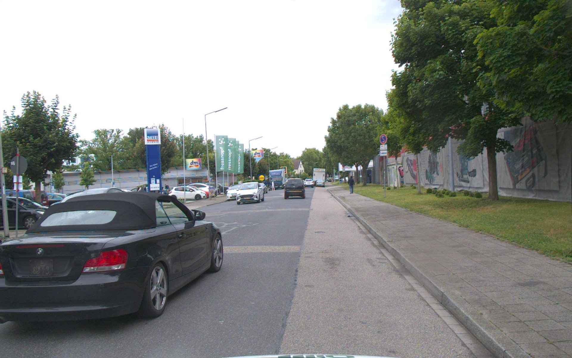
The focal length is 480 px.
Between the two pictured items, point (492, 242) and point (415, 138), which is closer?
point (492, 242)

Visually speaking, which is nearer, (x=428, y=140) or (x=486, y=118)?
(x=486, y=118)

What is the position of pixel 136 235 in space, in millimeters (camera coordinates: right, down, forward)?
(-1635, 600, 5103)

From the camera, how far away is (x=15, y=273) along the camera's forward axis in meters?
4.29

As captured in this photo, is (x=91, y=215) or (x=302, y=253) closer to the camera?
(x=91, y=215)

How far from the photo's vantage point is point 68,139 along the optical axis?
25312 mm

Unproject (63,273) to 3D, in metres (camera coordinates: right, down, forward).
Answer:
(-2.07, 0.85, 4.39)

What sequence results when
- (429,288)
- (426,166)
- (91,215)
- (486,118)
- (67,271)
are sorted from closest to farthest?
1. (67,271)
2. (91,215)
3. (429,288)
4. (486,118)
5. (426,166)

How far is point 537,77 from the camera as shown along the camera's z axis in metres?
12.0

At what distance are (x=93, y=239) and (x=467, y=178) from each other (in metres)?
27.1

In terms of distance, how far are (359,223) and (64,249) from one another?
13.6 metres

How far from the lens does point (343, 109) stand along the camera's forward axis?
6436 cm

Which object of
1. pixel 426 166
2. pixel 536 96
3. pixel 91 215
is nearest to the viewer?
pixel 91 215

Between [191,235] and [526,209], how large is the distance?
11.5m

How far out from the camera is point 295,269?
807 cm

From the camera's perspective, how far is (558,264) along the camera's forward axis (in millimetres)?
7096

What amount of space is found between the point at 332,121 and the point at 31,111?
4302 cm

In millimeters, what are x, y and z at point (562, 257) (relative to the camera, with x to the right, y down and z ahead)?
(4221, 1202, 7470)

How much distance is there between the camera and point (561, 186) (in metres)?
17.8

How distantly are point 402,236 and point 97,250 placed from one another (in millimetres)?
8393

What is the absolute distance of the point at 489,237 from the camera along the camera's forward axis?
33.2ft

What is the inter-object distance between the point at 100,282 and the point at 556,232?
28.2ft

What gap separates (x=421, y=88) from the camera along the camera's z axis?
17.5m
